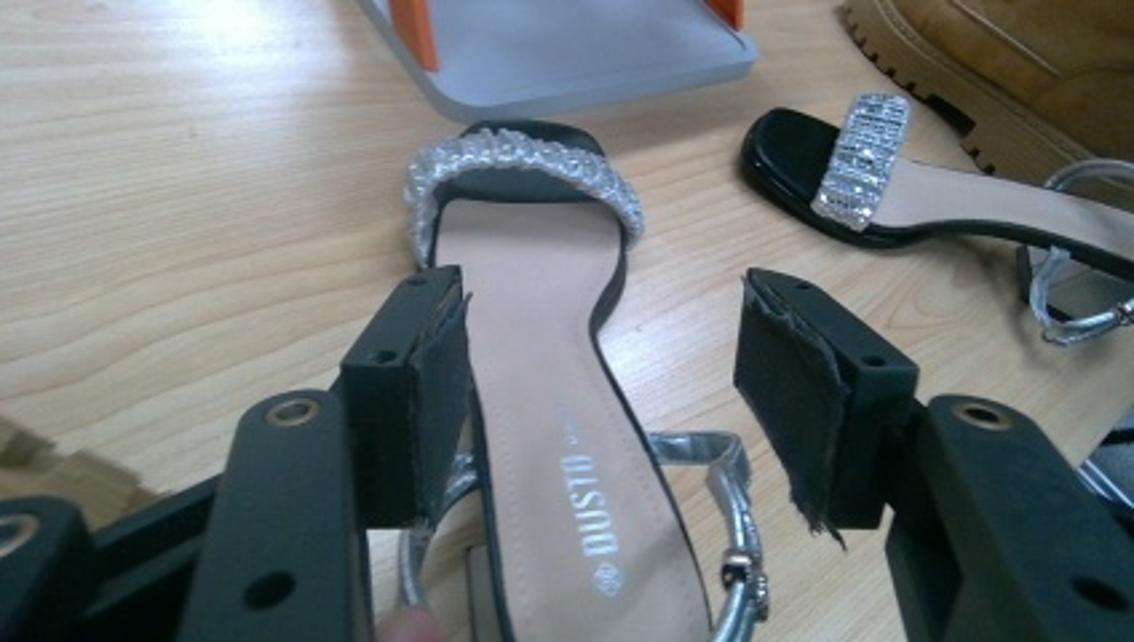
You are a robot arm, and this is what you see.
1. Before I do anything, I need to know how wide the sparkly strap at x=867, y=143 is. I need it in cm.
Approx. 3.0 cm.
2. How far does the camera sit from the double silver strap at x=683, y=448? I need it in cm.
Approx. 16.8 cm.
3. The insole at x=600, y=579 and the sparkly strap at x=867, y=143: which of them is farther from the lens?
The sparkly strap.
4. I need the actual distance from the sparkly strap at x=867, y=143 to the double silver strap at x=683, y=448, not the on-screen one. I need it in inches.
Approx. 9.1 in.
